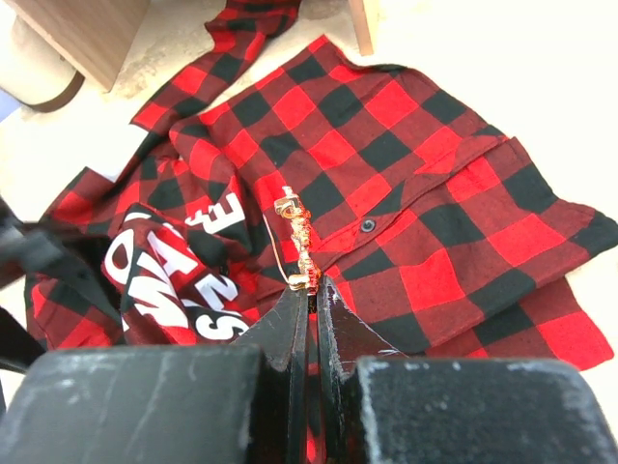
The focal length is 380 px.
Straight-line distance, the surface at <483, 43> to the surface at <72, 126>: 21.5 inches.
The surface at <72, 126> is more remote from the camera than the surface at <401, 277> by 10.0 inches.
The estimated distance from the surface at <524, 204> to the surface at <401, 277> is 4.6 inches.
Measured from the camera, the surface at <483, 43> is 15.1 inches away.
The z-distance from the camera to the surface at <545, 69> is 13.8 inches.
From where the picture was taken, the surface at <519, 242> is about 11.3 inches away.
